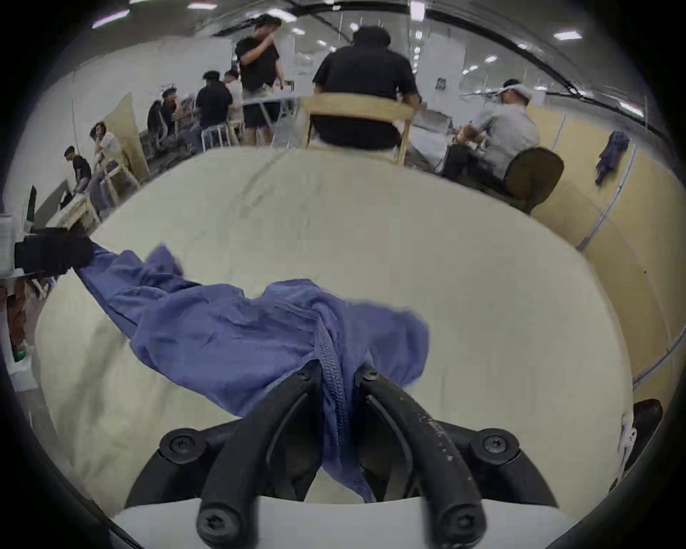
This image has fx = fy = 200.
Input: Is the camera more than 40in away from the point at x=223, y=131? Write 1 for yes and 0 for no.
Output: 1
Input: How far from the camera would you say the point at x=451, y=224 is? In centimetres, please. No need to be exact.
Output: roughly 40cm
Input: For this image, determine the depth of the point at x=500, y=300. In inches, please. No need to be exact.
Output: roughly 10in
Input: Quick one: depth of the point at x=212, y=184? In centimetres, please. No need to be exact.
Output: roughly 44cm
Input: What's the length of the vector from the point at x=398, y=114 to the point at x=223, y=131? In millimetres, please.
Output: roughly 2501mm
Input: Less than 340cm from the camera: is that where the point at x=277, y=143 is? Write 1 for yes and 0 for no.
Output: 1
